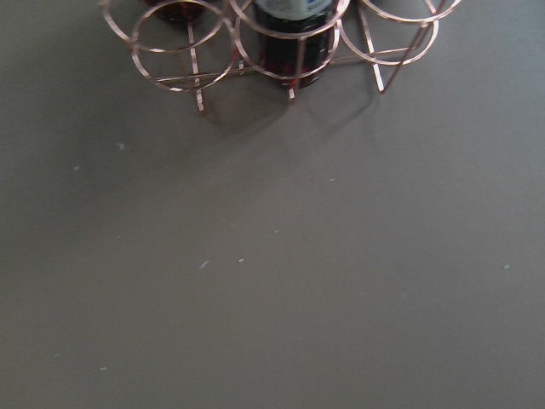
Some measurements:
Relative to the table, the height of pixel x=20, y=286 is 0.0 inches.
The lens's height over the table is 14.4 inches.
